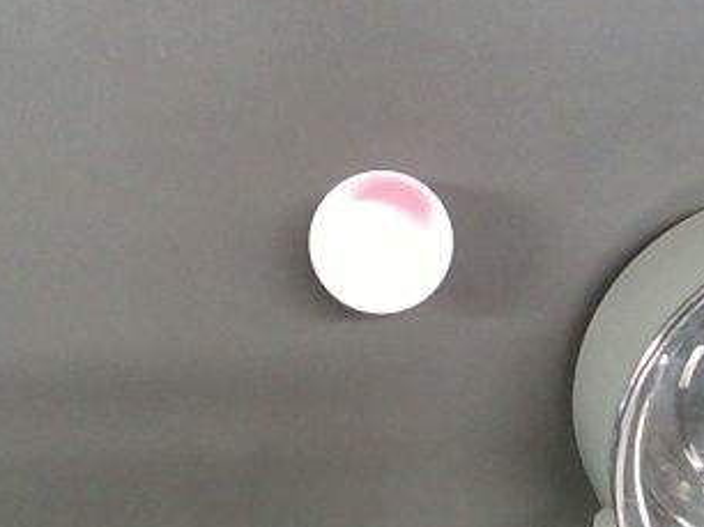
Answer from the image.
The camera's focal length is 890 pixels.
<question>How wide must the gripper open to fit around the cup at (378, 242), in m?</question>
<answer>0.08 meters</answer>
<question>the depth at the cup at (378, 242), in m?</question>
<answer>0.51 meters</answer>
